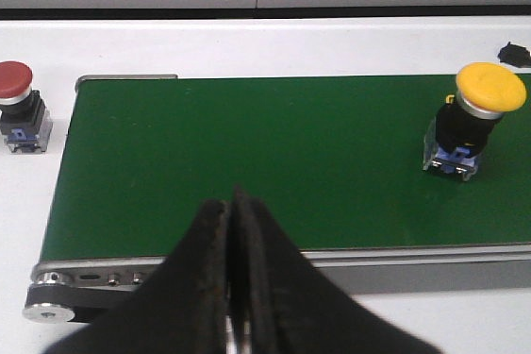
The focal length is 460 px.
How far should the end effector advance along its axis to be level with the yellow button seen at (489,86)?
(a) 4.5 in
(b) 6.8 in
b
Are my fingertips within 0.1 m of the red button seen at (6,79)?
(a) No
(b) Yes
a
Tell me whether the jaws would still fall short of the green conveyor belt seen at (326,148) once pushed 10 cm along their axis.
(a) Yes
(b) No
a
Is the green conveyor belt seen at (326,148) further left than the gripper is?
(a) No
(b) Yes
a
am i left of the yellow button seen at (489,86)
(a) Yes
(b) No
a
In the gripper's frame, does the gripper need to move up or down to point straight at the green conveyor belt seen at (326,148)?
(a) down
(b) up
a
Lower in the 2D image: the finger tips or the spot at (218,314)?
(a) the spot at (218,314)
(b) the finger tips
a
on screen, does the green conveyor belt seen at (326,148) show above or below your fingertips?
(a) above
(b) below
a
